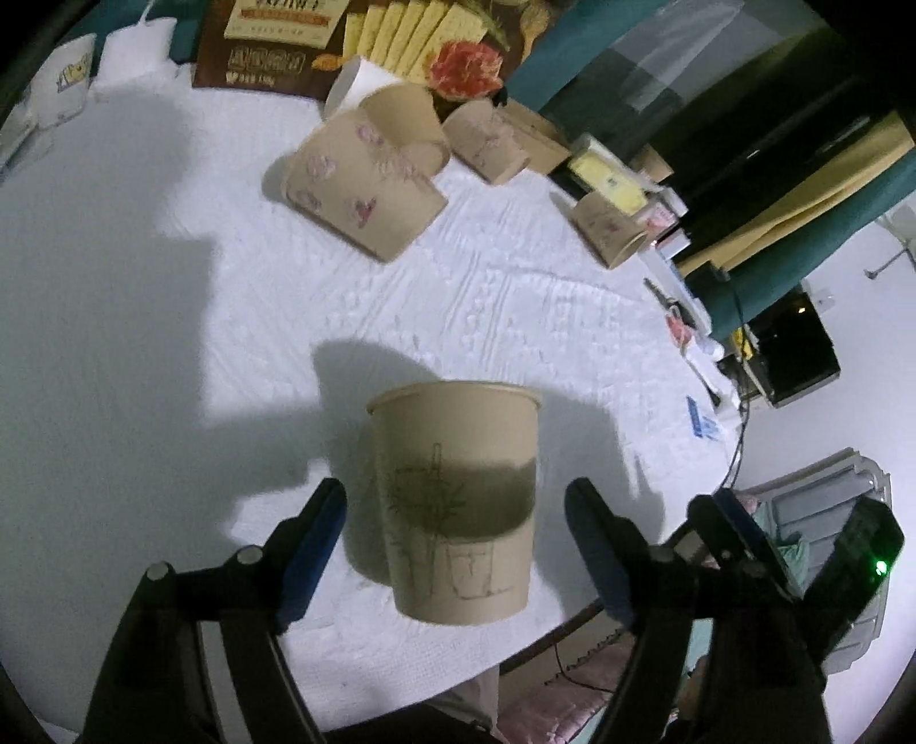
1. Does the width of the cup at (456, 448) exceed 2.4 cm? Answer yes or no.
Yes.
